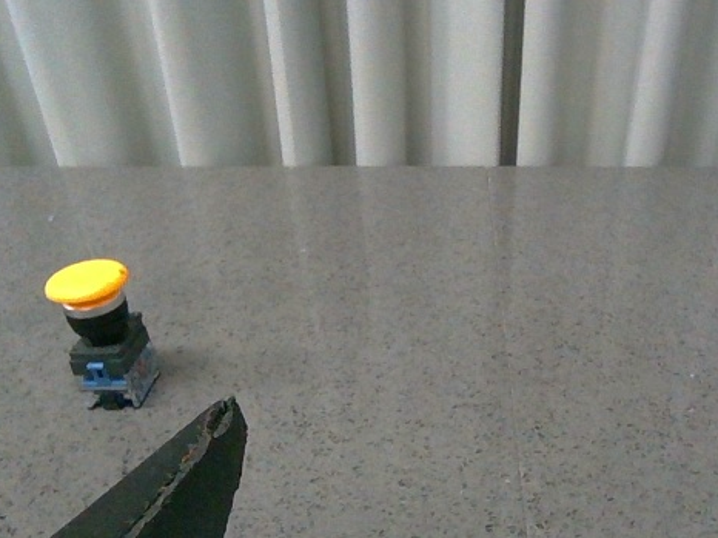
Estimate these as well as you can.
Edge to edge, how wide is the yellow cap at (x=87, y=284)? 0.038 meters.
